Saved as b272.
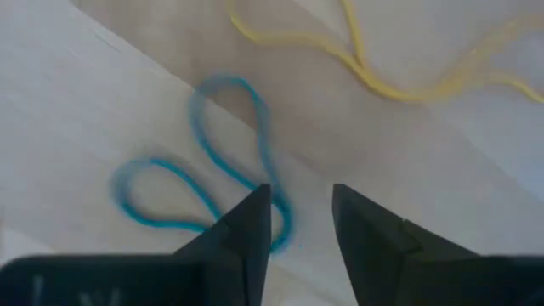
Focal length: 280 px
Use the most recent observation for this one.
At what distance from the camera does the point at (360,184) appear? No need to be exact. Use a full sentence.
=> The point at (360,184) appears at a camera distance of 116 mm.
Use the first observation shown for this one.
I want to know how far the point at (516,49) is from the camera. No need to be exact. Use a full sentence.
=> The point at (516,49) is at a depth of 107 mm.
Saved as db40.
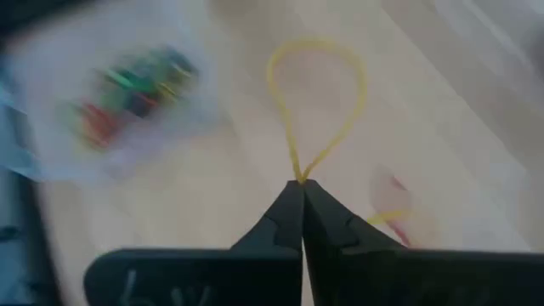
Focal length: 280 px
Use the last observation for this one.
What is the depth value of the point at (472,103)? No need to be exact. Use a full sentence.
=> From where the picture was taken, the point at (472,103) is about 296 mm away.
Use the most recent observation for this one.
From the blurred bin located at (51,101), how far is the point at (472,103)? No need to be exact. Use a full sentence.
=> Taking depth into account, the blurred bin located at (51,101) and the point at (472,103) are 496 mm apart.
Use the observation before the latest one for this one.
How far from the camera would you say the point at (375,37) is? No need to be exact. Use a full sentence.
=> In camera coordinates, the point at (375,37) has a depth of 103 mm.
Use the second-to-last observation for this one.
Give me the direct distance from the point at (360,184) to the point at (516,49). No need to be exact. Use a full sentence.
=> The Euclidean distance from the point at (360,184) to the point at (516,49) measures 79 mm.
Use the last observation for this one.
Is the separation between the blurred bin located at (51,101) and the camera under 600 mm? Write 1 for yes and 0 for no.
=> 1
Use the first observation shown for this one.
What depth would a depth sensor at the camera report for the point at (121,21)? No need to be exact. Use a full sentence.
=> Looking through the camera, the point at (121,21) is about 97 mm away.
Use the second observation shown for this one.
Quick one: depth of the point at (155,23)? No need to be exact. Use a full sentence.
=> Relative to the camera, the point at (155,23) sits at a depth of 367 mm.
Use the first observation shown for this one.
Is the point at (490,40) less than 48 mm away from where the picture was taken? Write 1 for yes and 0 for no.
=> 0
